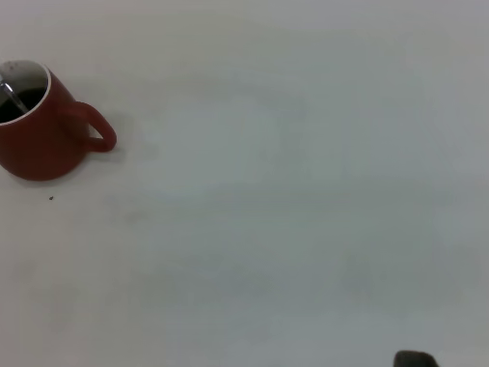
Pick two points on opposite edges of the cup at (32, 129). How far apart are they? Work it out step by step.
True size ≈ 9.9 cm
Edges: (2, 166), (66, 90)
Apparent size = √((66 - 2)² + (166 - 90)²) = 99 px
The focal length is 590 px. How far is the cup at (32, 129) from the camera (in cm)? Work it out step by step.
Depth = focal length × true size / apparent size = 590 × 9.9 / 99 = 59.0 cm
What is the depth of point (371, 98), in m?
0.61
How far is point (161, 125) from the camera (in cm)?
61.0
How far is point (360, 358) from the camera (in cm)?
47.8
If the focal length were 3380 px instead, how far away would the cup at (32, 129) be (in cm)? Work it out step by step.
Depth = focal length × true size / apparent size = 3380 × 9.9 / 99 = 338.0 cm
